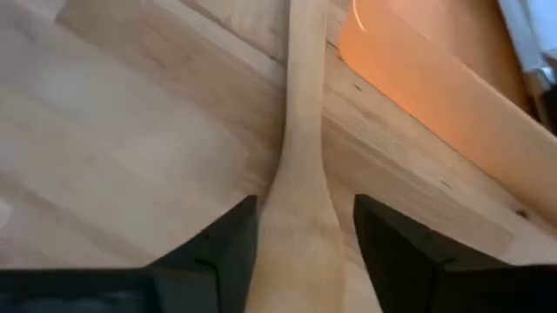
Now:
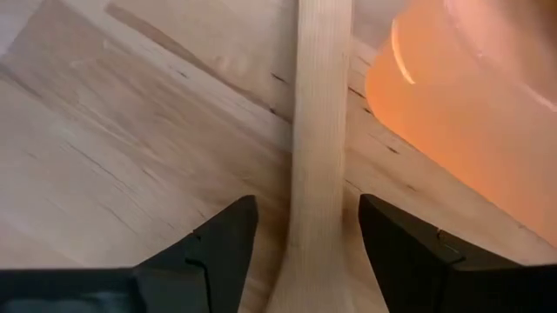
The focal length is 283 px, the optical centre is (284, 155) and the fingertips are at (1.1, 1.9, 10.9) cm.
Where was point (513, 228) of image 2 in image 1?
[441, 145]
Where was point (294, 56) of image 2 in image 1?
[287, 16]
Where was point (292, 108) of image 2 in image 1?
[286, 57]
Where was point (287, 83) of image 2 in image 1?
[282, 36]
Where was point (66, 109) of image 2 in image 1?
[118, 54]
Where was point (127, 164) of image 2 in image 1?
[166, 96]
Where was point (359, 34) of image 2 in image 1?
out of view
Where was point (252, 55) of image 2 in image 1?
[254, 12]
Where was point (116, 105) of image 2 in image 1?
[155, 52]
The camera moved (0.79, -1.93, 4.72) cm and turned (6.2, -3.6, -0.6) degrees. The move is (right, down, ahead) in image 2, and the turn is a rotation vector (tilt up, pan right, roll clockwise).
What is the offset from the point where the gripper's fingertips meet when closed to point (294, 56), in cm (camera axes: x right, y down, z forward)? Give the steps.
Match in image 1: (287, 16)
Lens distortion: small, but the point shifts too little to triangulate reliably
Depth ~ 11.6 cm
Right of the camera = (x - centre x) * depth / focal length = (294 - 284) * 11.6 / 283 = 0.4 cm
Down from the camera = (y - centre y) * depth / focal length = (56 - 155) * 11.6 / 283 = -4.1 cm
From the fingertips = (right, down, depth) - fingertips = (0.4, -4.1, 11.6) - (1.1, 1.9, 10.9) = (-0.7, -6.0, 0.7) cm
Is that point where the fingertips would close? no
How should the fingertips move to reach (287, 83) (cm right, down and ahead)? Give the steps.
Match in image 1: (282, 36)
Lens distortion: small, but the point shifts too little to triangulate reliably
Depth ~ 11.5 cm
Right of the camera = (x - centre x) * depth / focal length = (287 - 284) * 11.5 / 283 = 0.1 cm
Down from the camera = (y - centre y) * depth / focal length = (83 - 155) * 11.5 / 283 = -2.9 cm
From the fingertips = (right, down, depth) - fingertips = (0.1, -2.9, 11.5) - (1.1, 1.9, 10.9) = (-1.0, -4.8, 0.6) cm
Is that point where the fingertips would close? no
